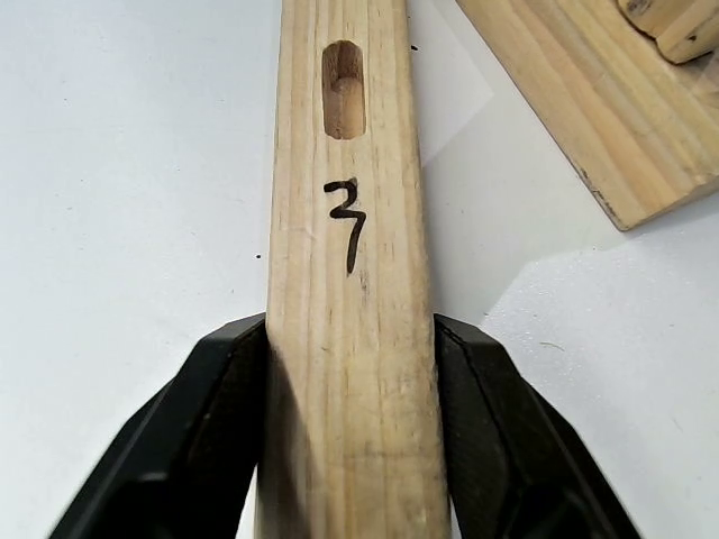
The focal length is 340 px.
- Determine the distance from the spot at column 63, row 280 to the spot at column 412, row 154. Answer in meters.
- 0.116 meters
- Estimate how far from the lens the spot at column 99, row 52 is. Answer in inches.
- 5.5 inches
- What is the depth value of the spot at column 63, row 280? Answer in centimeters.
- 11.0 centimeters
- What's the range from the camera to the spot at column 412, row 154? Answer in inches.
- 3.7 inches
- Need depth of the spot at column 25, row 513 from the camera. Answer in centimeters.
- 9.1 centimeters
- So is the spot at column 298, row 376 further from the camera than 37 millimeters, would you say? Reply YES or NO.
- YES
